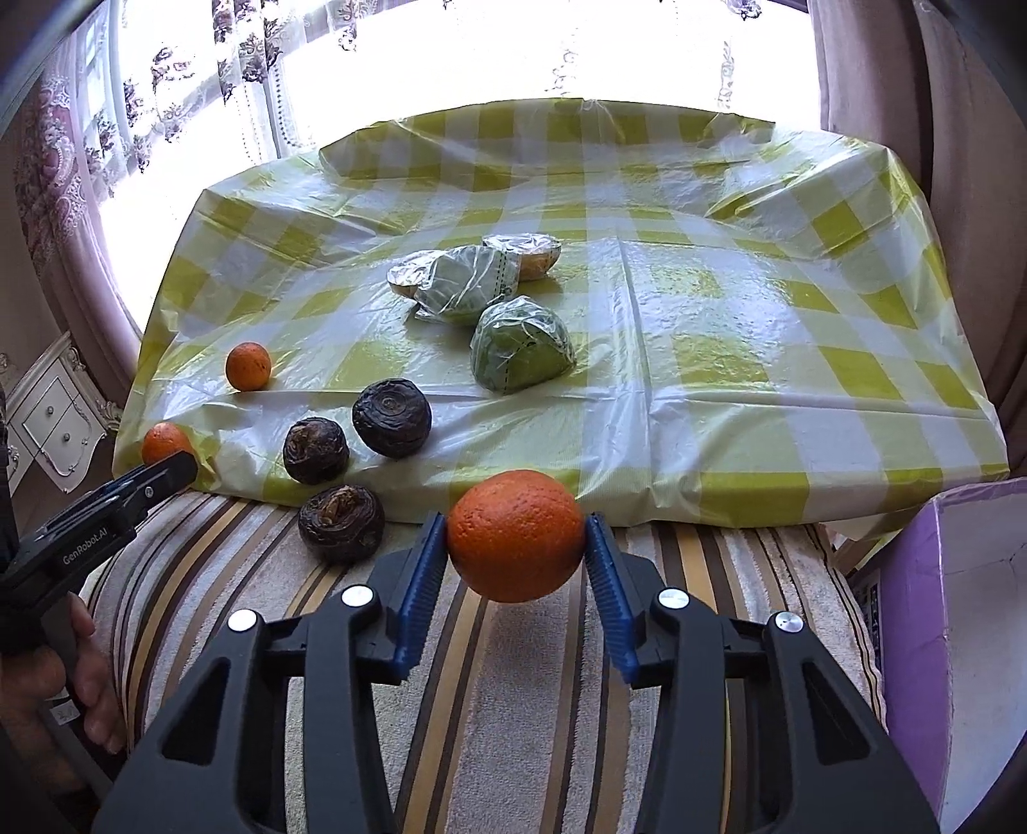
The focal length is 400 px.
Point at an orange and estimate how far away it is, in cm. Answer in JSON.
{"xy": [515, 534], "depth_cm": 10.5}
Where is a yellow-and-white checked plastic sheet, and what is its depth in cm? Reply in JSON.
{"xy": [746, 285], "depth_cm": 28.1}
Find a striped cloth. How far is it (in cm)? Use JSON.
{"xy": [511, 731], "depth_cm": 9.5}
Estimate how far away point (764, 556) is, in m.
0.14
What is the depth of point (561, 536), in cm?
10.8
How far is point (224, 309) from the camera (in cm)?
35.7
